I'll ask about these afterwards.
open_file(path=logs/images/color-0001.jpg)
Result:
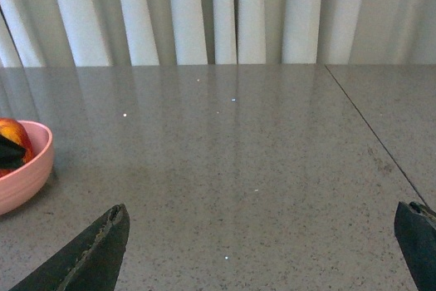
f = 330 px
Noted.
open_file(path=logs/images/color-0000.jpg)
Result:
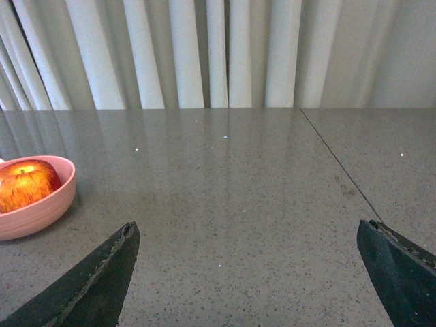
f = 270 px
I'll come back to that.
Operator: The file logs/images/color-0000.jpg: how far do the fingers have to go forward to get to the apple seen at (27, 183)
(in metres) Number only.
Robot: 0.193
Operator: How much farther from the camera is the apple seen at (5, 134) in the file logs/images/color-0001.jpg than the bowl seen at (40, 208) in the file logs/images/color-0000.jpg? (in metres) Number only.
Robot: 0.048
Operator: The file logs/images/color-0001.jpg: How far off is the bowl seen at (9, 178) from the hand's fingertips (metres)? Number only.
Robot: 0.279
